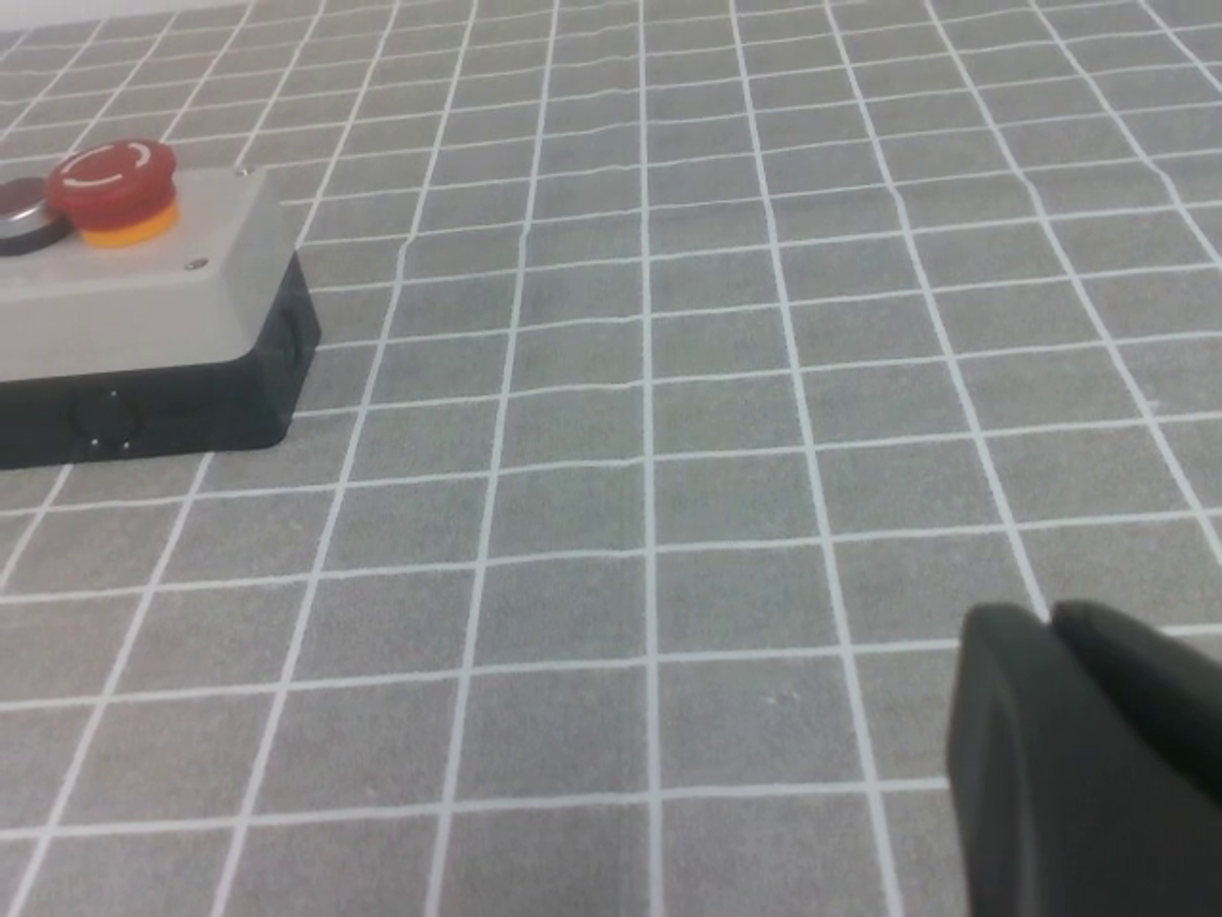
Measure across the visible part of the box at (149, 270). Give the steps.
Physical span ~ 9.9 cm
Edge pixels: (139, 139), (164, 455)
Span in the image = sqrt((164 - 139)**2 + (455 - 139)**2) = 317 px
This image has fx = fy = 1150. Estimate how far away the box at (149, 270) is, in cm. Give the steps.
Distance from the camera = focal length * physical span / span in the image = 1150 * 9.9 / 317 = 35.9 cm
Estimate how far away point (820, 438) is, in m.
0.346
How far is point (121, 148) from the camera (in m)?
0.356
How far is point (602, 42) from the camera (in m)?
0.602
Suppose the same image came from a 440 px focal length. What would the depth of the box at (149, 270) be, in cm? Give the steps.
Distance from the camera = focal length * physical span / span in the image = 440 * 9.9 / 317 = 13.7 cm
